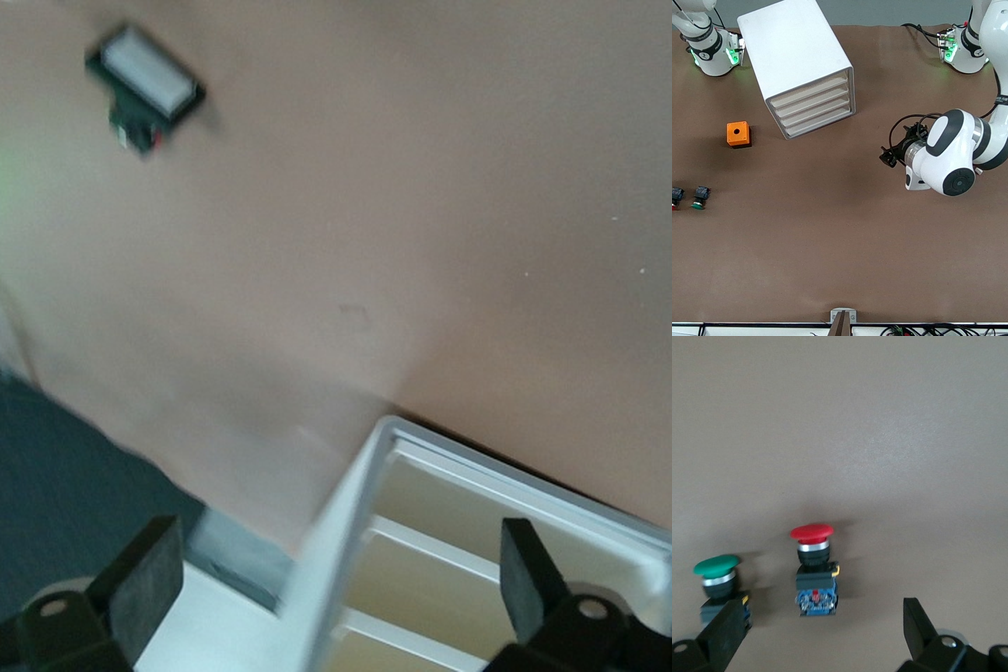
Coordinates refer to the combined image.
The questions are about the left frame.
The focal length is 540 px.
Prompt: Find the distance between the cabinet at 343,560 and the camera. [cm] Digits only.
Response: 36.6

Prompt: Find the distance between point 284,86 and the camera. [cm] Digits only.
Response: 27.5

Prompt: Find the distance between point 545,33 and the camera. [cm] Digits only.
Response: 21.3

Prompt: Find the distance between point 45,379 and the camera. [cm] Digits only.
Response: 67.5

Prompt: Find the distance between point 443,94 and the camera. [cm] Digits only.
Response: 24.7

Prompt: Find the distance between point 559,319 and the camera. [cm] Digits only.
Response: 31.5

